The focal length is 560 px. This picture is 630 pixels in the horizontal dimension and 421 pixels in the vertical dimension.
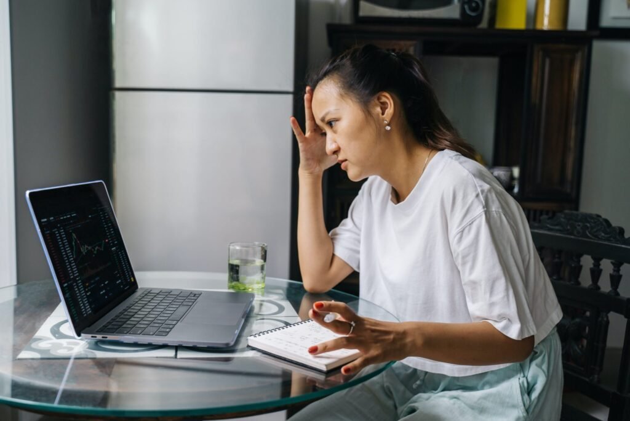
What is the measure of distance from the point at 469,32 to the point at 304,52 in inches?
27.1

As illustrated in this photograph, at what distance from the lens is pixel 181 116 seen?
2.06 metres

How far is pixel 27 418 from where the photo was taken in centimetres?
177

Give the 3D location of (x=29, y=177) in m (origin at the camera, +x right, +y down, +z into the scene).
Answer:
(-0.86, -0.10, 1.69)

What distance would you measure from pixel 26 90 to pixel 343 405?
4.24 ft

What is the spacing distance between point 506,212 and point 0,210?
1.37 m

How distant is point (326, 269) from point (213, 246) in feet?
2.99

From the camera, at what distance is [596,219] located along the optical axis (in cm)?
124

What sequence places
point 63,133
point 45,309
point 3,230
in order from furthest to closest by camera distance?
point 63,133
point 3,230
point 45,309

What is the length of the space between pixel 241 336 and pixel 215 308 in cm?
12

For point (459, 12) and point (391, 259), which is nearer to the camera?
point (391, 259)

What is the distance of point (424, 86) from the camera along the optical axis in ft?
3.91

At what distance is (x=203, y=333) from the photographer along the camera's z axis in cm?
88

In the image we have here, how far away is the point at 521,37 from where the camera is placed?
2.19m

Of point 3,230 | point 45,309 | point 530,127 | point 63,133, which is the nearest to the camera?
point 45,309

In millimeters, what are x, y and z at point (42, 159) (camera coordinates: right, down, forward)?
(-854, -158, 1762)

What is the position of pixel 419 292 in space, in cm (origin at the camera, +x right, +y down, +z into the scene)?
(20, 16, 110)

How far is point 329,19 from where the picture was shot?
2.60 meters

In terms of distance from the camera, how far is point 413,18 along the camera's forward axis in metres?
2.21

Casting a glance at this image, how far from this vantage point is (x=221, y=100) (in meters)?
2.05

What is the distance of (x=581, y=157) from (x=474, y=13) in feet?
2.34

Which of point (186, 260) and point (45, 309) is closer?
point (45, 309)
